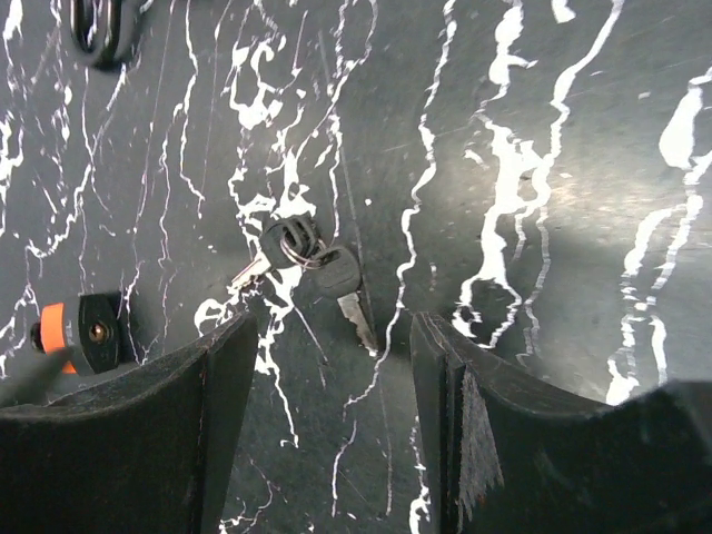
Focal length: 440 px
Input: To avoid crossing, the arm entering from the image's right edge should take which object, the padlock or the key at (337,277)?
a) the key
b) the padlock
Output: a
Input: If the gripper drifted off the padlock and ended up over the key at (337,277), which way did it drift, right or left?
a) left
b) right
Output: b
